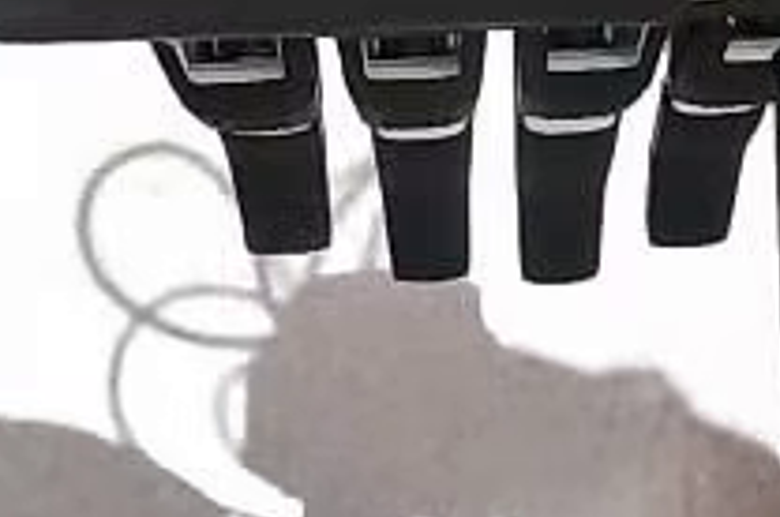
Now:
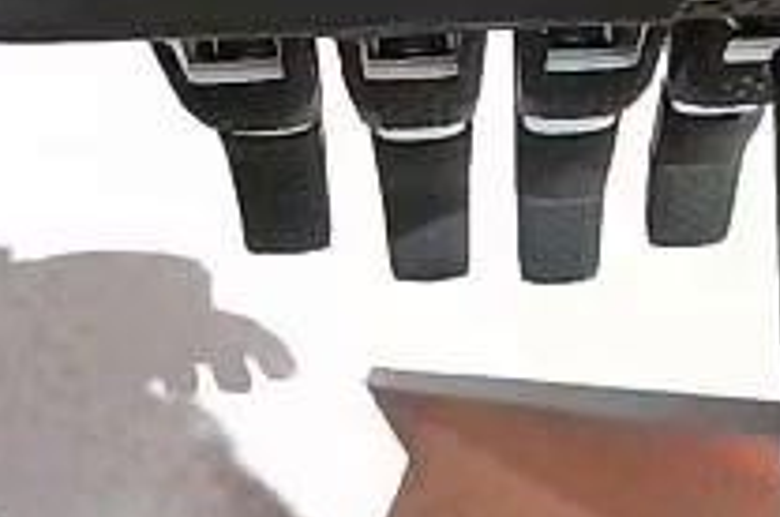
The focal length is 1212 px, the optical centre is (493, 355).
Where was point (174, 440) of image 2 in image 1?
[638, 404]
